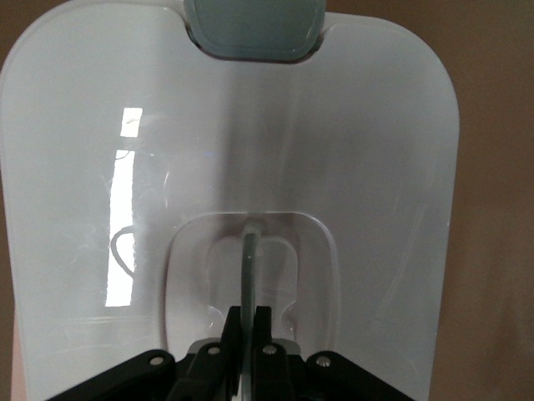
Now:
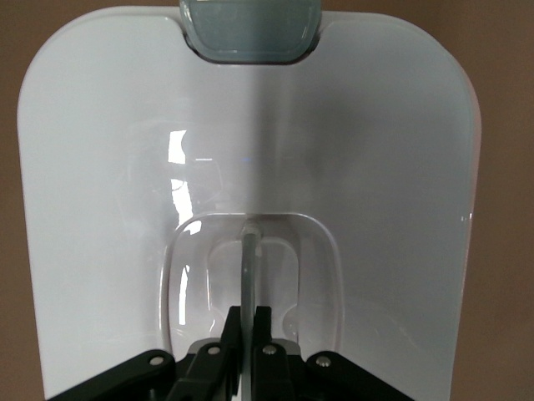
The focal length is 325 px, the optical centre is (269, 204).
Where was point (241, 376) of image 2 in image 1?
moved
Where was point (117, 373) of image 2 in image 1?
on the gripper
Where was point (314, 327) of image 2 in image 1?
hidden
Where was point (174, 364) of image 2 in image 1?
on the gripper
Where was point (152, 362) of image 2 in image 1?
on the gripper
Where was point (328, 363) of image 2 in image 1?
on the gripper
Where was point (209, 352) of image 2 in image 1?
on the gripper
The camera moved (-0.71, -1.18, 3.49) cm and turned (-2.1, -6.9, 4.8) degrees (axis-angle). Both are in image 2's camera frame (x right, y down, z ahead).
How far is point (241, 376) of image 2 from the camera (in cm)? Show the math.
Match in image 1: it moved, so can't triangulate
Estimated depth ≈ 14.0 cm
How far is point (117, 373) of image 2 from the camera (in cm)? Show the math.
Match in image 1: it moves with the camera, so can't triangulate
Estimated depth ≈ 10.3 cm
